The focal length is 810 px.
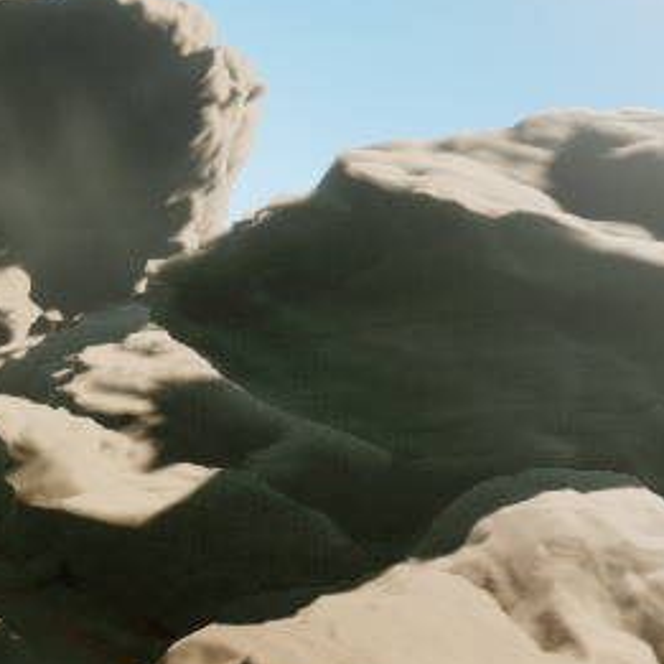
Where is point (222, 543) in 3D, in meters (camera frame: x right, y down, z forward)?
(-4.25, 8.49, 35.54)

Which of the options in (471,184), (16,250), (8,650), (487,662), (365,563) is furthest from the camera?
(16,250)

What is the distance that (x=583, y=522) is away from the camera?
13.5 meters

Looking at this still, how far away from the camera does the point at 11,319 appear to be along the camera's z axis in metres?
48.9

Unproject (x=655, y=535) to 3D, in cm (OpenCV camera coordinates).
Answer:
(544, 335, 1342)

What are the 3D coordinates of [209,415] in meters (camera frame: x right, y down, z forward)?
(-6.45, 4.39, 47.11)

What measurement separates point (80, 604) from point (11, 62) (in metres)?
28.9

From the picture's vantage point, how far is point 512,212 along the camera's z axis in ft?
63.2

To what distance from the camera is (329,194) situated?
24.4 metres

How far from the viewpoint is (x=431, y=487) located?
30.6m

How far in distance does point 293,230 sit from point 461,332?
220 inches

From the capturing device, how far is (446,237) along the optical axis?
20652 mm

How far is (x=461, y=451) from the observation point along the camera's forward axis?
29399 mm

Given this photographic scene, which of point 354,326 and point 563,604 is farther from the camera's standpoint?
point 354,326

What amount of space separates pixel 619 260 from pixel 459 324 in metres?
4.72

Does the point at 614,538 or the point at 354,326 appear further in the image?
the point at 354,326

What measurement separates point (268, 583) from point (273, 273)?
16.3m

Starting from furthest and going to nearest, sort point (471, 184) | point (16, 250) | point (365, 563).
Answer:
point (16, 250)
point (365, 563)
point (471, 184)

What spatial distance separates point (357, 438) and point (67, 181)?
2974 cm

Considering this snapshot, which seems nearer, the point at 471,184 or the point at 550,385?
the point at 471,184

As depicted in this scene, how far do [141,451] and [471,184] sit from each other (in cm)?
2778

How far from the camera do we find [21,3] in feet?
163

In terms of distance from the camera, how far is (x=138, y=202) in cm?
5801
